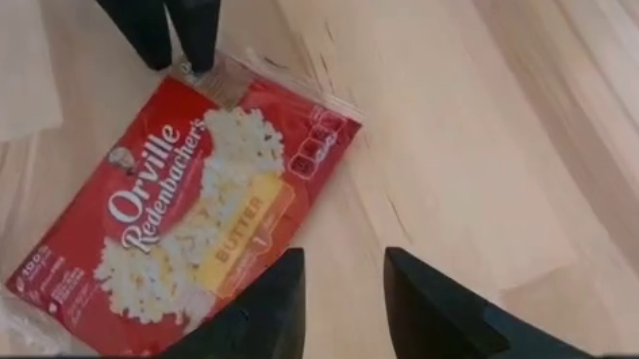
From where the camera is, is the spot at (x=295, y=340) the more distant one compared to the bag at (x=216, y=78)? No
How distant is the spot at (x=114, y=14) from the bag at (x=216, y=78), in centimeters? 6.0 cm
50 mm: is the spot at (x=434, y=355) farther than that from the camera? Yes
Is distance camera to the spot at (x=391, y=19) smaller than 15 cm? No
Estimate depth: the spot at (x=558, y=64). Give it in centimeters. 26.1 cm
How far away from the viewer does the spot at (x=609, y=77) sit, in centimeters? 26.0 cm
